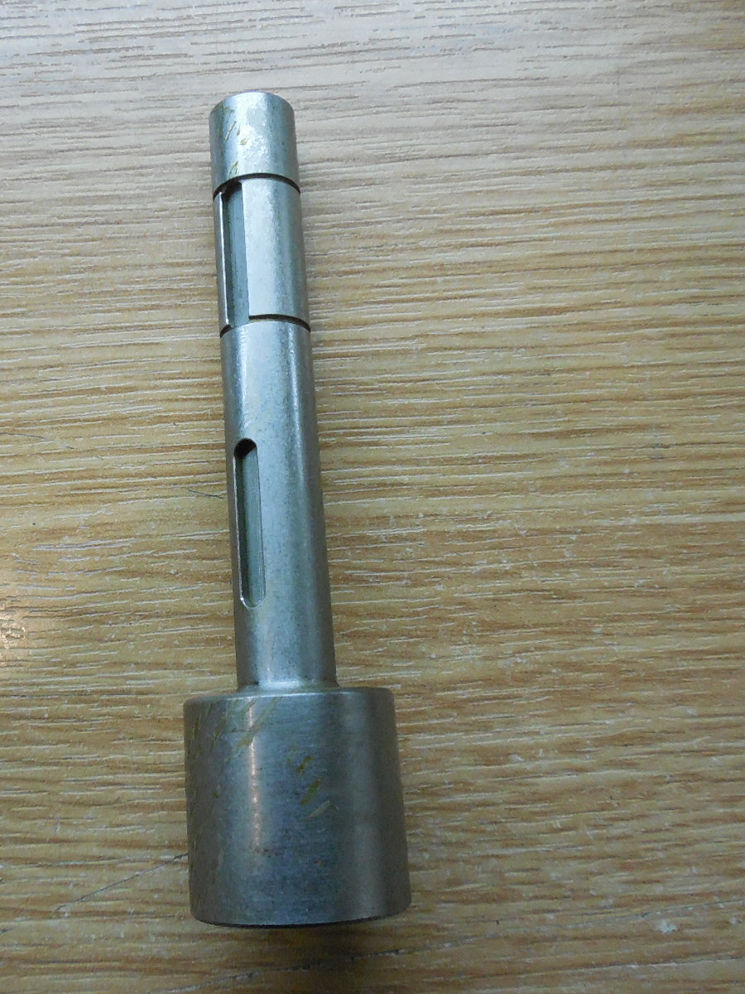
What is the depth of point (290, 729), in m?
0.190
